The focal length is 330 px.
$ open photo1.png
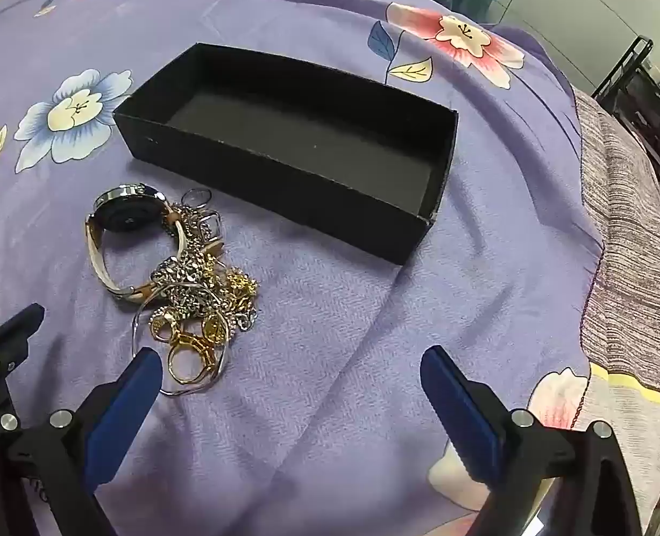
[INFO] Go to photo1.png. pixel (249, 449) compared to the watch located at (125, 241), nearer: pixel (249, 449)
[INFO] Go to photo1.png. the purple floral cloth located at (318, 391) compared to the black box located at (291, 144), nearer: the purple floral cloth
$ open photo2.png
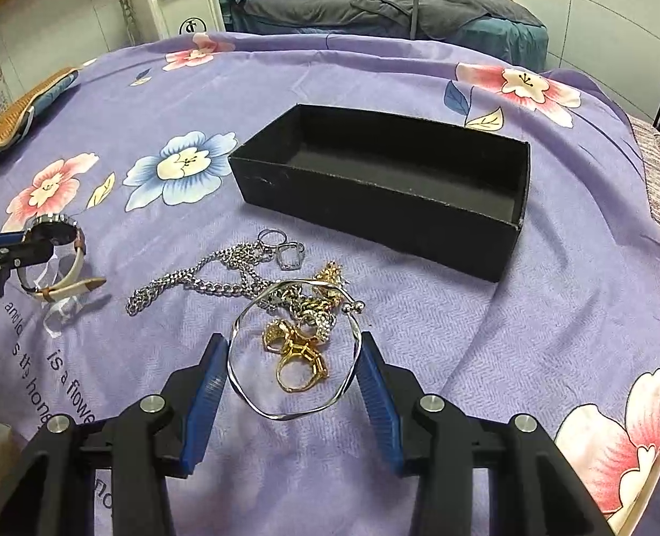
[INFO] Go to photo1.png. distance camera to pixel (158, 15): 278 millimeters
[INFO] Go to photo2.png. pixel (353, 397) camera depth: 144 millimeters
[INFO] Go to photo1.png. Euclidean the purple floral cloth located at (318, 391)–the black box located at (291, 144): 154 millimeters
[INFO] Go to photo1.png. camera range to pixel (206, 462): 121 millimeters
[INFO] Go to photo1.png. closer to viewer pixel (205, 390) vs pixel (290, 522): pixel (290, 522)
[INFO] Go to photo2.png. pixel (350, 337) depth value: 167 millimeters
